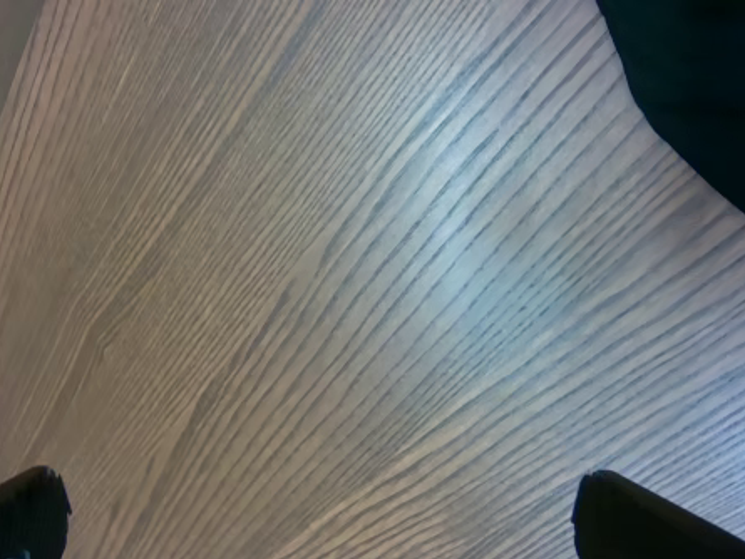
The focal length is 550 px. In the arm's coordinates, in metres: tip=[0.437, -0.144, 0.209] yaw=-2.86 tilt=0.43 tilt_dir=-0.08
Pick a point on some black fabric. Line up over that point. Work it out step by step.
Black fabric: pixel (744, 66)
Where the gripper would land: (482, 262)
Offset right in the picture ≈ 0.096 m
Offset up in the picture ≈ 0.091 m
Picture right, in the arm's axes = (cos(yaw), sin(yaw)) = (cos(-2.86), sin(-2.86)) = (-0.961, -0.278)
Picture up, in the arm's axes = (-sin(yaw), cos(yaw)) = (0.278, -0.961)
Move = offset right × picture right + offset up × picture up = 0.096 × (-0.961, -0.278) + 0.091 × (0.278, -0.961) = (-0.067, -0.114) m
New position = tip + move = (0.437, -0.144) + (-0.067, -0.114) = (0.370, -0.258) m
Length of the move = √((-0.067)² + (-0.114)²) = 0.132 m
Lined up before moving (within 0.02 m)? 0.132 ≥ 0.02, so no
